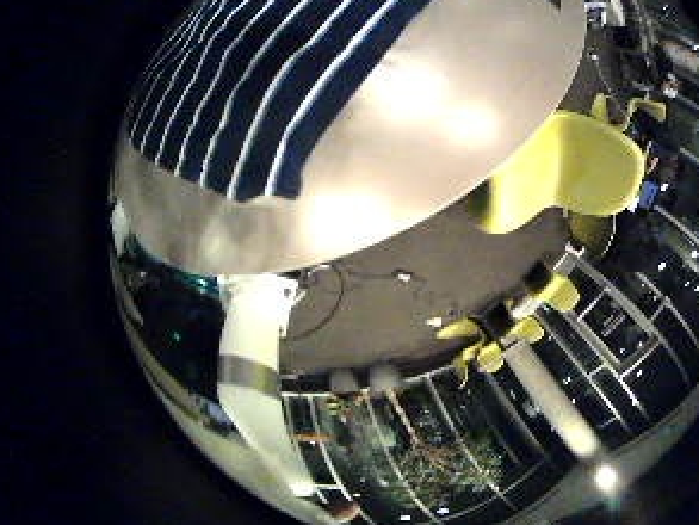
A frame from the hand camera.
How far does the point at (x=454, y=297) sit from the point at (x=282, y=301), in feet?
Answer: 6.0
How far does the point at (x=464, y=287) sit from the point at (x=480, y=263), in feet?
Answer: 1.1
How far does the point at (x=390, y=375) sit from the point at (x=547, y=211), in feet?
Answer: 10.2
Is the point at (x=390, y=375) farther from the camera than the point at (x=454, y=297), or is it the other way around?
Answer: point at (x=390, y=375)
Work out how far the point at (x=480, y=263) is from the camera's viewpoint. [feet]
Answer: 4.5
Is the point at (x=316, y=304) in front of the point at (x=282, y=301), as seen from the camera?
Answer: Nope
